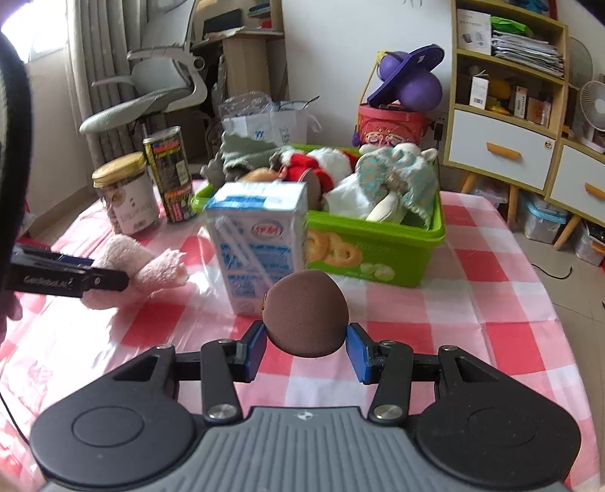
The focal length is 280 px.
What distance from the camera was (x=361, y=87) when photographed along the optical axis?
1045 millimetres

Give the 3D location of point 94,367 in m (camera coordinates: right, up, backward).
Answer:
(-0.192, -0.095, -0.191)

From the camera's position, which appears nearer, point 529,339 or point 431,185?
point 529,339

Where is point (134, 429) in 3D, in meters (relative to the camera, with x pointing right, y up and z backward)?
(-0.036, -0.035, -0.044)

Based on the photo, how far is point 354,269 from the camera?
10.22 inches

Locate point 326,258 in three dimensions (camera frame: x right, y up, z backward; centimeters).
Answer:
(2.0, 0.4, -26.1)

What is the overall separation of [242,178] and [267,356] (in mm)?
177

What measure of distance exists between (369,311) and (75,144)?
5.998 ft

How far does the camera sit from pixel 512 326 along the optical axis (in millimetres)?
203

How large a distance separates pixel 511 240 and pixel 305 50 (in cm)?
124.7

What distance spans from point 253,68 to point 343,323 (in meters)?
1.41

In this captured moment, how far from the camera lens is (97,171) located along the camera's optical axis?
305 mm

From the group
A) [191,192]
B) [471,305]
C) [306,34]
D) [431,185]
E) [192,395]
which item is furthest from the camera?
[306,34]

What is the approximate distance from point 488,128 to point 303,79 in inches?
35.05

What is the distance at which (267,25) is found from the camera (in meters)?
1.02

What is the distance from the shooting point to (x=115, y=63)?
1.00 meters

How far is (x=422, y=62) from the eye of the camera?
70.8 centimetres

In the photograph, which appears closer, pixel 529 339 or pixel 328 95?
pixel 529 339

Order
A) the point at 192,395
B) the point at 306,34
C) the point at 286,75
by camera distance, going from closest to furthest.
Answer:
the point at 192,395 → the point at 306,34 → the point at 286,75

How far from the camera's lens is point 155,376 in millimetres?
67

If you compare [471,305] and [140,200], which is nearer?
[471,305]

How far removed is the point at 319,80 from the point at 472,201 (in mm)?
1067

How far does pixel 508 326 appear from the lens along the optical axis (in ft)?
0.67
